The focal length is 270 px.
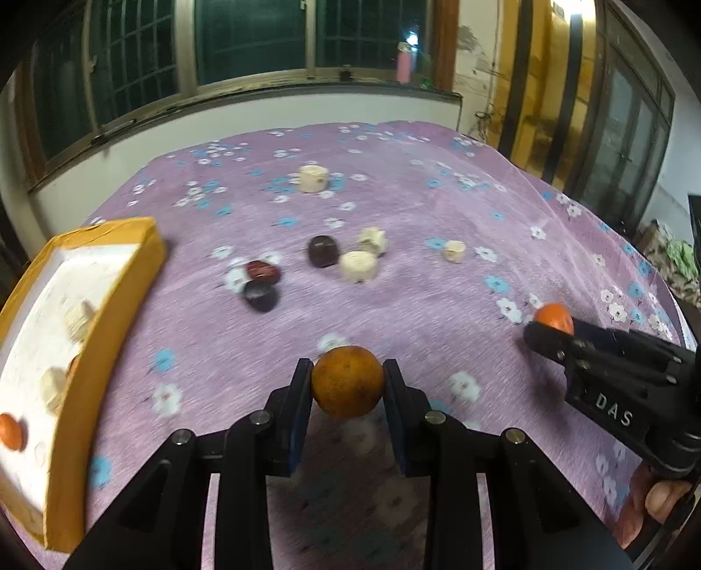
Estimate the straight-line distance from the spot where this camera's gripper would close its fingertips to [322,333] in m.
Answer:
0.04

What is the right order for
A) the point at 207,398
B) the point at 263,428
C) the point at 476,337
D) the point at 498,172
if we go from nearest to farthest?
the point at 263,428
the point at 207,398
the point at 476,337
the point at 498,172

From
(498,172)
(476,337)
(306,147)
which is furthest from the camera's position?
(306,147)

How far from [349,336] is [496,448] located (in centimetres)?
11.7

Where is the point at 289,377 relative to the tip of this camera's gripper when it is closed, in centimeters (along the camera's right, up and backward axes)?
(-3.4, -1.2, -1.9)

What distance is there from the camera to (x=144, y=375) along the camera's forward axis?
141 millimetres

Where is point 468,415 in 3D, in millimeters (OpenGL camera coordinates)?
(69, -68, -132)

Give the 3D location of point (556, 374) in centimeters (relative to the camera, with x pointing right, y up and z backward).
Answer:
(14.9, -5.5, -14.5)

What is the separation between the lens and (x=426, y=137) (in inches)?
20.57

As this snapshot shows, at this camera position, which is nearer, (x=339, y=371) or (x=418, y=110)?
(x=339, y=371)

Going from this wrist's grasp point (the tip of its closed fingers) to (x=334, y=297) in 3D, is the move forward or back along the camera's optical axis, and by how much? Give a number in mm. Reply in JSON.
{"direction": "forward", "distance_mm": 63}

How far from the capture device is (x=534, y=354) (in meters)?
0.16

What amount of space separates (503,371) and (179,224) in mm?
351

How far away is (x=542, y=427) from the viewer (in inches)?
4.73

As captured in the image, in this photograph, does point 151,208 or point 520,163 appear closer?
point 151,208

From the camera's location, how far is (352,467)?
115 millimetres

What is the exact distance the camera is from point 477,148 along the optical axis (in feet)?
1.49

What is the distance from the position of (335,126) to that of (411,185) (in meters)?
0.37

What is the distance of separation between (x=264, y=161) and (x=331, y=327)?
35.7 cm

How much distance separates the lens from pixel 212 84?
0.87 metres

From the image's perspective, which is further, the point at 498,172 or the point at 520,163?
the point at 520,163

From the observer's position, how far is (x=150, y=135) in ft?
2.82

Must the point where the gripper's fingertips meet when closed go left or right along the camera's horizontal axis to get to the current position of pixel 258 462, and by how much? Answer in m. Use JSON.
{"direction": "left", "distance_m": 0.023}

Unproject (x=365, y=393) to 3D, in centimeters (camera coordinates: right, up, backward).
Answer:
(0.7, -3.7, -9.9)

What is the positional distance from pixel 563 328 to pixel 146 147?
1549 millimetres

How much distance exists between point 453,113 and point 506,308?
1.37m

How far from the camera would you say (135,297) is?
0.17 metres
